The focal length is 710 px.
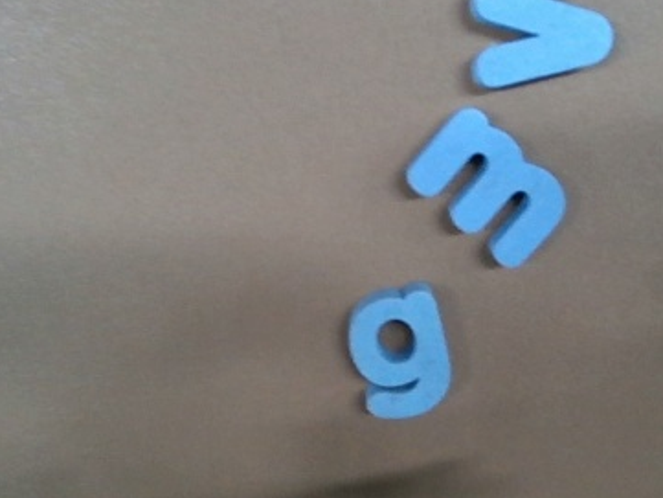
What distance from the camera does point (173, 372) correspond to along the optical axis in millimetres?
189

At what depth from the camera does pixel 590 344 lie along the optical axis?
0.184 m

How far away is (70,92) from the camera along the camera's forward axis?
0.175m

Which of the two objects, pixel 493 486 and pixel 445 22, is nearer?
pixel 445 22

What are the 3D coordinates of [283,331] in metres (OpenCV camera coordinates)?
(-0.012, 0.022, 0.186)

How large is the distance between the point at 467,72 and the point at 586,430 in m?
0.101

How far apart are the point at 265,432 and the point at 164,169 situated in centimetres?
7.4

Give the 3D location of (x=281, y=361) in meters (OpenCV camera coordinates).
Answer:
(-0.013, 0.029, 0.188)

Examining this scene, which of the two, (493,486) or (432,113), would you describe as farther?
(493,486)

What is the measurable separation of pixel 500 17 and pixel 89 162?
0.339 feet

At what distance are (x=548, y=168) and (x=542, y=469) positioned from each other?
8.4 cm

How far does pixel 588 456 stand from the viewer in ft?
0.625

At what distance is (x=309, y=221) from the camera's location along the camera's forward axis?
180 millimetres

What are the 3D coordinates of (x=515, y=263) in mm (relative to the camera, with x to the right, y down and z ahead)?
(45, 4, 172)

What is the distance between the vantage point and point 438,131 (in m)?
0.170

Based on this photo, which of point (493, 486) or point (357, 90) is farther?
point (493, 486)

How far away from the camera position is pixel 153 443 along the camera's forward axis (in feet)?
0.636

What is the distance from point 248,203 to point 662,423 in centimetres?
12.7

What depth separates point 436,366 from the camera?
17.9 centimetres

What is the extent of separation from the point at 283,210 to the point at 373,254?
0.082ft

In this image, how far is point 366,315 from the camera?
177mm
